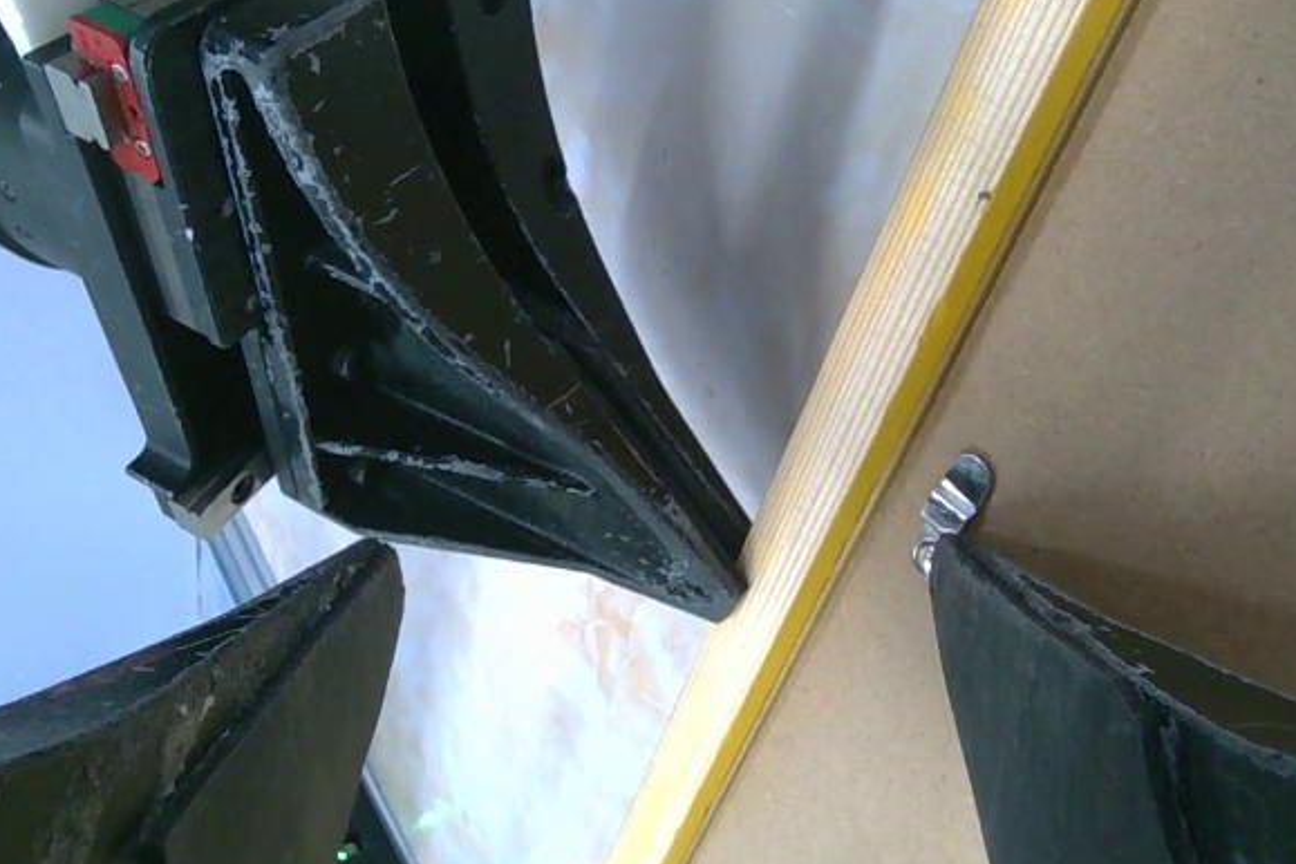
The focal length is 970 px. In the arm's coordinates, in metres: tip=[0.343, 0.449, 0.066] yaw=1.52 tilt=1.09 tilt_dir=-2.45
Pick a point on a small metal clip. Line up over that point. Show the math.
Small metal clip: at (959, 495)
Where the gripper would land: (863, 513)
Error right in the picture ≈ 0.027 m
Error up in the picture ≈ 0.009 m
Picture right, in the arm's axes = (cos(yaw), sin(yaw)) = (cos(1.52), sin(1.52)) = (0.051, 0.999)
Picture up, in the arm's axes = (-sin(yaw), cos(yaw)) = (-0.999, 0.051)
Move = error right × picture right + error up × picture up = 0.027 × (0.051, 0.999) + 0.009 × (-0.999, 0.051) = (-0.008, 0.027) m
Target = tip + move = (0.343, 0.449) + (-0.008, 0.027) = (0.335, 0.476) m
Length of the move = √((-0.008)² + 0.027²) = 0.028 m
Lined up before moving (within 0.02 m)? 0.028 ≥ 0.02, so no
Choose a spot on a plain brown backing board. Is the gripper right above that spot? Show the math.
Plain brown backing board: at (1294, 383)
Where the gripper would land: (863, 513)
Error right in the picture ≈ 0.070 m
Error up in the picture ≈ 0.031 m
Picture right, in the arm's axes = (cos(yaw), sin(yaw)) = (cos(1.52), sin(1.52)) = (0.051, 0.999)
Picture up, in the arm's axes = (-sin(yaw), cos(yaw)) = (-0.999, 0.051)
Move = error right × picture right + error up × picture up = 0.070 × (0.051, 0.999) + 0.031 × (-0.999, 0.051) = (-0.027, 0.072) m
Target = tip + move = (0.343, 0.449) + (-0.027, 0.072) = (0.316, 0.521) m
Length of the move = √((-0.027)² + 0.072²) = 0.077 m
Lined up (within 0.02 m)? 0.077 ≥ 0.02, so no
